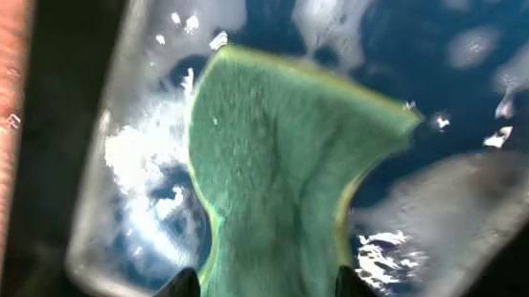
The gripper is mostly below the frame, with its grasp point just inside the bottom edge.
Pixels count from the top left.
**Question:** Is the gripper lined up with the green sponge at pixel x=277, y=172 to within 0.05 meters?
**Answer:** Yes.

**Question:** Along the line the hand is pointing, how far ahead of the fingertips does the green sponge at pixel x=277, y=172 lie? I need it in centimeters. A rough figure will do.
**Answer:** Around 3 centimeters forward.

